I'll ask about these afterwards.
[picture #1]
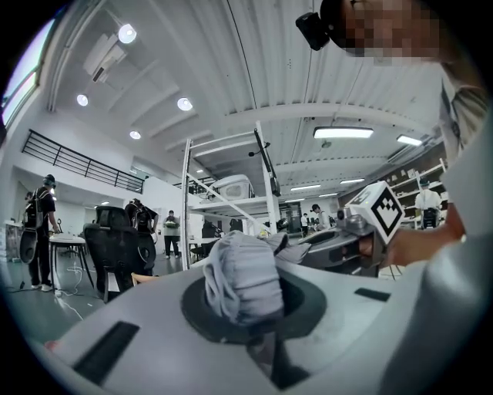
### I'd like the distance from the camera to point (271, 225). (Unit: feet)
Around 2.0 ft.

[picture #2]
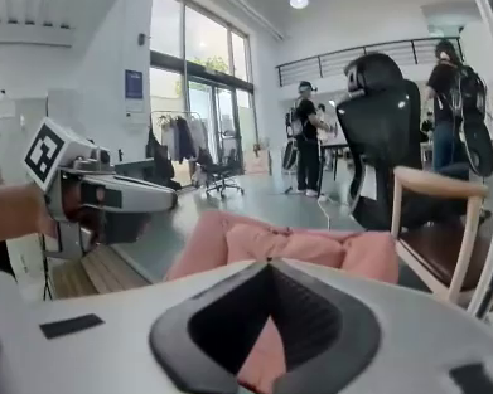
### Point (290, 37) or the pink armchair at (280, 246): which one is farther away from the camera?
Point (290, 37).

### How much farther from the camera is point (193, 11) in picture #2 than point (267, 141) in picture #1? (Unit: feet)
3.3 ft.

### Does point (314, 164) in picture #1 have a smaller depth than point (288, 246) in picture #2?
No.

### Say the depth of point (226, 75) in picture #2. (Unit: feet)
Around 14.3 ft.

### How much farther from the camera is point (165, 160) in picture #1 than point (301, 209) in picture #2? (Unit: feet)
13.8 ft.

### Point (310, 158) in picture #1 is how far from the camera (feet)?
Around 9.4 ft.

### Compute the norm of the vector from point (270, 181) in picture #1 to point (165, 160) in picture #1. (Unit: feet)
Around 27.2 ft.

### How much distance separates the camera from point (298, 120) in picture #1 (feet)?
Around 5.5 ft.

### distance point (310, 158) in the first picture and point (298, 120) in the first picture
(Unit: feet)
Around 4.9 ft.

